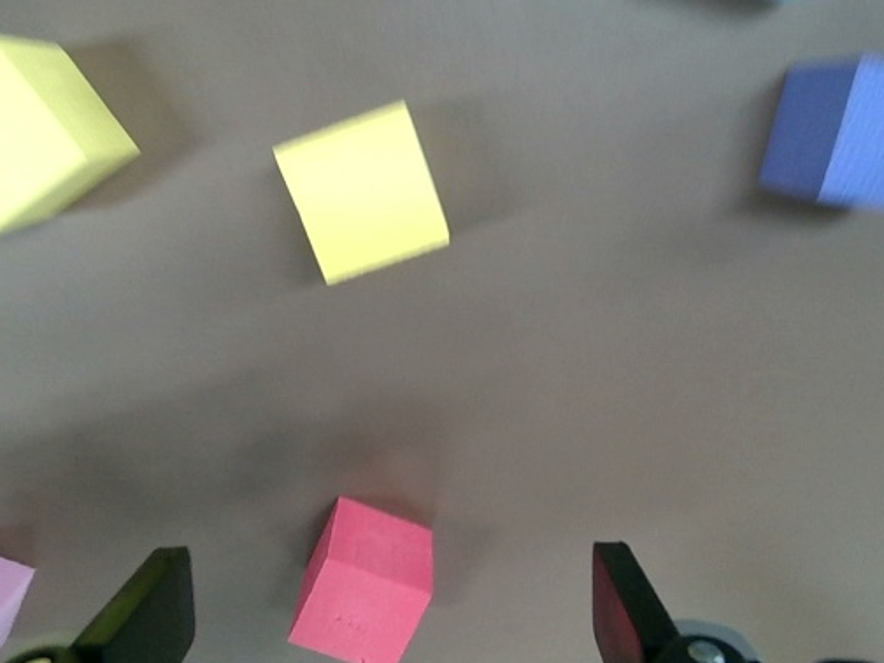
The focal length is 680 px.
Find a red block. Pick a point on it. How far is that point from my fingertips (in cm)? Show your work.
Where the fingertips would meet: pixel (392, 556), depth: about 16.4 cm
Red block: pixel (363, 583), depth: about 35.5 cm
Forward = object depth - fingertip depth = 35.5 - 16.4 = 19.1 cm
Right of the fingertips: about -2.8 cm
Down from the fingertips: about 8.4 cm
Distance = sqrt(forward^2 + right^2 + down^2) = sqrt(19.1^2 + (-2.8)^2 + 8.4^2) = 21.1 cm
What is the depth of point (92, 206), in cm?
35.7
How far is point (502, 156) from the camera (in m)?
0.35
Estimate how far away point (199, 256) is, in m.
0.37
